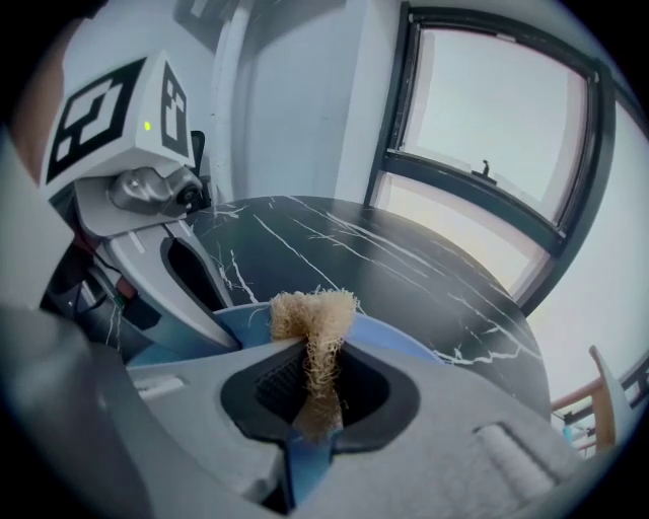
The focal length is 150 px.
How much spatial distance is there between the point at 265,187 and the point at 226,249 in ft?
2.381

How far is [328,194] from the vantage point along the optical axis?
543 mm

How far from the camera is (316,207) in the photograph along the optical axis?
1.370ft

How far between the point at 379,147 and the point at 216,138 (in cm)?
82.1

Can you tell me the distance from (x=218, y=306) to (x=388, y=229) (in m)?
0.364

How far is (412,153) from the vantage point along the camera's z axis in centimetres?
57.5

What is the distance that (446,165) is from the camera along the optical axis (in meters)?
0.466

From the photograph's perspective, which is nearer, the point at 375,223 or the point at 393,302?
the point at 393,302

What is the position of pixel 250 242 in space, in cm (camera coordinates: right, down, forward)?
(-12.3, -2.8, 23.5)

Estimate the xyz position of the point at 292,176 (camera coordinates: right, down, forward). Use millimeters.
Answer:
(-148, -369, 623)

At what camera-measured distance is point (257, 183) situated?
83.3 cm

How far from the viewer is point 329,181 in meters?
0.518

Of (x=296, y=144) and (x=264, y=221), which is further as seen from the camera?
(x=296, y=144)

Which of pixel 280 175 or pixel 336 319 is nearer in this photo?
pixel 336 319

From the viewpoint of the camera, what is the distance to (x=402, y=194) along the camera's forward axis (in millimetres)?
663

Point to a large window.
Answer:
(496, 112)

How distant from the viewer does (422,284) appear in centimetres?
20.5

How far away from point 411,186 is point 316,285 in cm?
70.5
